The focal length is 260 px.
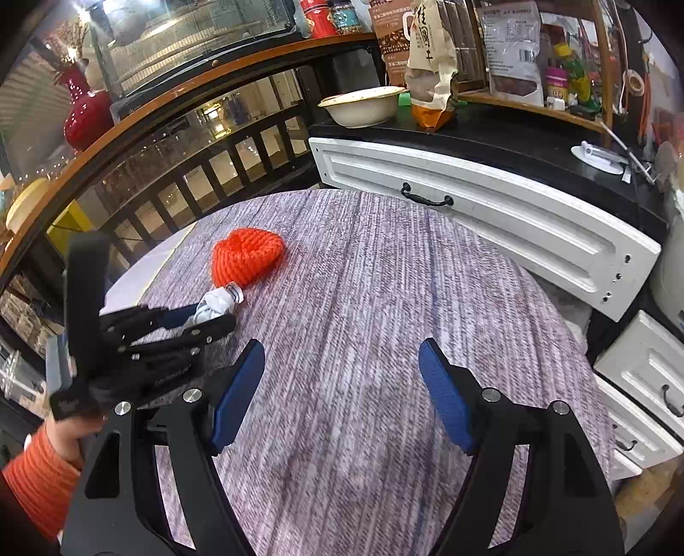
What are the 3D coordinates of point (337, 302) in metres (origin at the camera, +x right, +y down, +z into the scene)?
(-0.005, 0.021, 0.222)

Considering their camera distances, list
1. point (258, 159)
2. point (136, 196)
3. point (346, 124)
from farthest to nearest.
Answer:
point (258, 159) > point (136, 196) > point (346, 124)

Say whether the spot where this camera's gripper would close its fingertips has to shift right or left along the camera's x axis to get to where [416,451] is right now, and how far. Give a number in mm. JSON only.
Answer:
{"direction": "right", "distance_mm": 41}

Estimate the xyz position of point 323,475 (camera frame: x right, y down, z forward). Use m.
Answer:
(-0.012, 0.121, 0.126)

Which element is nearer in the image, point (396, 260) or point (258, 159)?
point (396, 260)

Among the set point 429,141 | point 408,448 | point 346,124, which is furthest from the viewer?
point 346,124

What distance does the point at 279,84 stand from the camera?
101.5 cm

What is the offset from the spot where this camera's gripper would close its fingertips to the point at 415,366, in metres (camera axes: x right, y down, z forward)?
(0.047, 0.023, 0.035)

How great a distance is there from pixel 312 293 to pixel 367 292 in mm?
50

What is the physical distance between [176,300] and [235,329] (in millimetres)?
134

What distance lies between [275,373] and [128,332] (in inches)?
5.28

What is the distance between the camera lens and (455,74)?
0.951ft

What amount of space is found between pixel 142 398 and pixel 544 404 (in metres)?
0.246

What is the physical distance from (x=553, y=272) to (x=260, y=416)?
41.4cm

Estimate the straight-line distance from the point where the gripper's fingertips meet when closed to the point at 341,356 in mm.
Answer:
60

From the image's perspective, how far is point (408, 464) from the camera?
0.121 m

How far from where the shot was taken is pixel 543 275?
324mm

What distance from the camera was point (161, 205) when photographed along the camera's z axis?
979mm

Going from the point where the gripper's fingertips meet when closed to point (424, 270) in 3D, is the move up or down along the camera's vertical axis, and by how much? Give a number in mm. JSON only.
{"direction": "up", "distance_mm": 43}

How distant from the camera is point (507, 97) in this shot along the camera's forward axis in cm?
35.2

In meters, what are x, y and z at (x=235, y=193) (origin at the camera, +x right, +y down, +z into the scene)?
(-0.529, -0.410, 1.172)

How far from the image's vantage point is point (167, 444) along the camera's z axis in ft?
0.183

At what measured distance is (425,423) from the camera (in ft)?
0.444

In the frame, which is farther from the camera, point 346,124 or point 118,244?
point 118,244

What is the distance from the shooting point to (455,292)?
0.196 metres

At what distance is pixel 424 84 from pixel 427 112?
0.182ft

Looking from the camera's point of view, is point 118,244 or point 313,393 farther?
point 118,244
